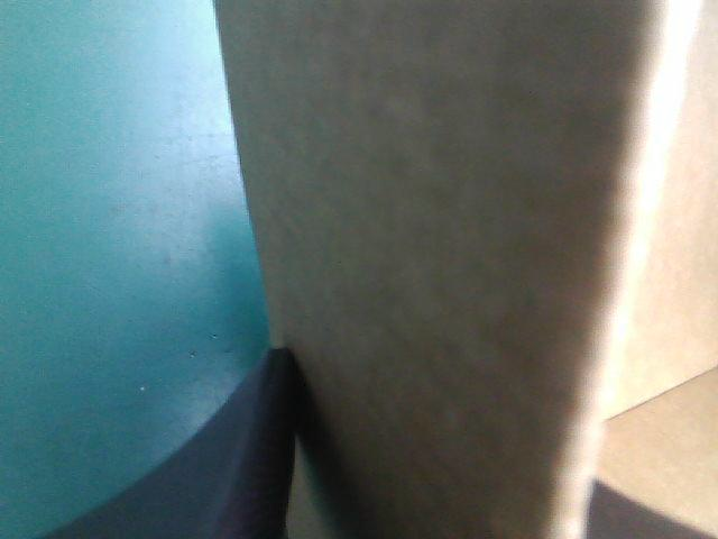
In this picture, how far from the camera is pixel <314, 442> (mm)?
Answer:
108 millimeters
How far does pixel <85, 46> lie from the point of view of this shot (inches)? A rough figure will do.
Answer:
11 inches
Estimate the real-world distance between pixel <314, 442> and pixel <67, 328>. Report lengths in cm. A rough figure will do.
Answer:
19 centimeters
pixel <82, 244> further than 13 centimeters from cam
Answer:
Yes
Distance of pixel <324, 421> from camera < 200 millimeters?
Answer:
Yes
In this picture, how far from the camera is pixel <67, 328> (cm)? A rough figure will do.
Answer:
26 centimeters
